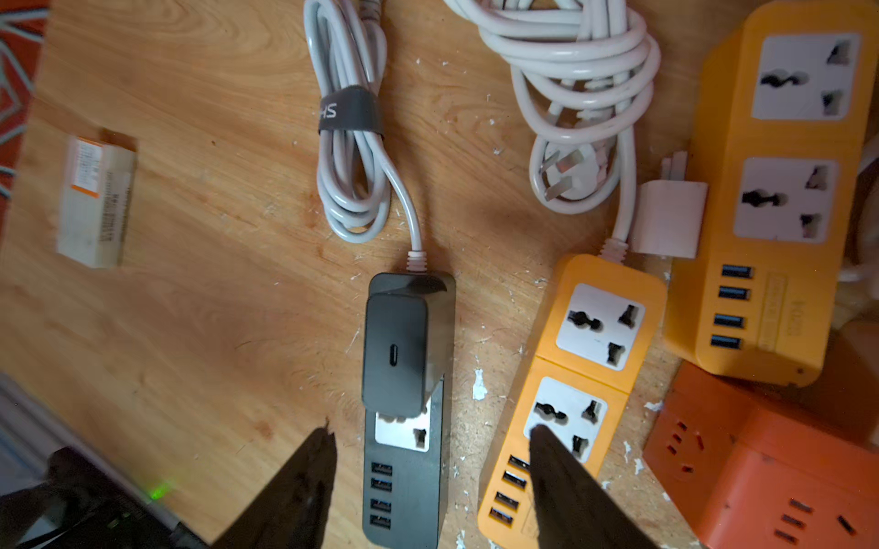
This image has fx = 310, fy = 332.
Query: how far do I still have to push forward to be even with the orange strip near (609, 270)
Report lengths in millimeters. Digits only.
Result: 76
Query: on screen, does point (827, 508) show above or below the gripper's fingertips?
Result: below
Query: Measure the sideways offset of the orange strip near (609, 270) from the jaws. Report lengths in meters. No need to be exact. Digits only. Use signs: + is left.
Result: -0.09
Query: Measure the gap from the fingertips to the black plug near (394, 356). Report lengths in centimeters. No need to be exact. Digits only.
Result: 4
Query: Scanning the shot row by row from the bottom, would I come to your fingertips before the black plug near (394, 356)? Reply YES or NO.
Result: YES
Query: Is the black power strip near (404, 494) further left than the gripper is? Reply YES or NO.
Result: YES
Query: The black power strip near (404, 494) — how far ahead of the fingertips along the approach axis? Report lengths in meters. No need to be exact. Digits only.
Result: 0.05
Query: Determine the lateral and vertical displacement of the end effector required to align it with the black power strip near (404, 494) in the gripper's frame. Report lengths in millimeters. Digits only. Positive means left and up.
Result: (16, -108)
